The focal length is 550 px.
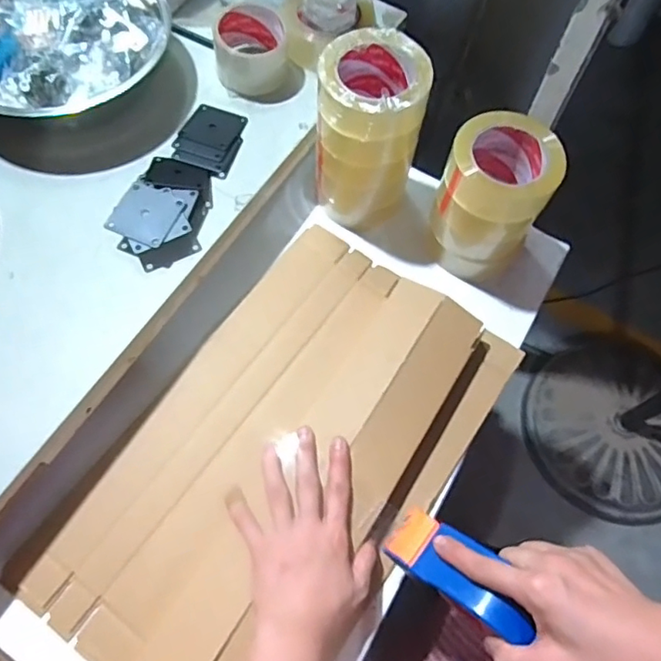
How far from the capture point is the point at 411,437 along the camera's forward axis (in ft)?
1.815

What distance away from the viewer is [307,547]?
0.479 m

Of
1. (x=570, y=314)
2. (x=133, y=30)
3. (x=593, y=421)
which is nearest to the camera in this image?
(x=133, y=30)

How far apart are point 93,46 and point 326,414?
485 millimetres

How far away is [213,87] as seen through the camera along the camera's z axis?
0.673m

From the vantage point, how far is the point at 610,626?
0.371 m

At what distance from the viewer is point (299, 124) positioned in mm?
656

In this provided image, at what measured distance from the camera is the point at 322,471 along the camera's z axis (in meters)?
0.549

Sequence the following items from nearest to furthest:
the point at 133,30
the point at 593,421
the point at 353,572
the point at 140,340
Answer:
the point at 353,572
the point at 140,340
the point at 133,30
the point at 593,421

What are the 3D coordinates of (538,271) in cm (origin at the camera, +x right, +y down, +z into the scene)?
(26.2, -7.4, 69.6)

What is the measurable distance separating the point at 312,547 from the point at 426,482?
0.535 ft

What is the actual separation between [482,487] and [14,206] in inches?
40.17

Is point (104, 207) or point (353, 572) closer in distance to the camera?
point (353, 572)

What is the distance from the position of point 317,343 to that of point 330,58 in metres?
0.295

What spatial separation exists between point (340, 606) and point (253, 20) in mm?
653

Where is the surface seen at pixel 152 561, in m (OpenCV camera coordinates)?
(-0.169, 0.219, 0.526)

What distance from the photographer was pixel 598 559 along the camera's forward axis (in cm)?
40.8

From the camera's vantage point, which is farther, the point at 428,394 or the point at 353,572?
the point at 428,394

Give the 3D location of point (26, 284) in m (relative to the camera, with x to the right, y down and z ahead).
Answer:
(-0.306, -0.046, 0.558)

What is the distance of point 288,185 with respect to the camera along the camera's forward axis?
0.719 metres

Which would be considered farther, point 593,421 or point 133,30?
point 593,421

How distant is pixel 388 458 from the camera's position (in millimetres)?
543

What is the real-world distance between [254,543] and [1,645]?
0.823 feet
